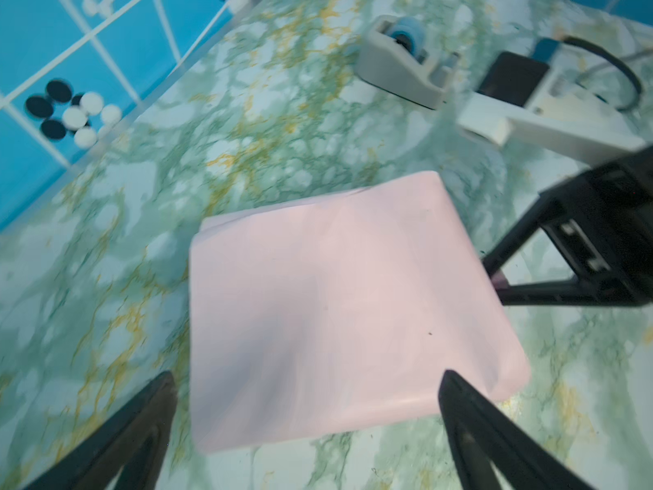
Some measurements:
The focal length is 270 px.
the grey tape dispenser maximum length:
11.5 centimeters.
the grey tape dispenser z-depth:
32.0 centimeters.
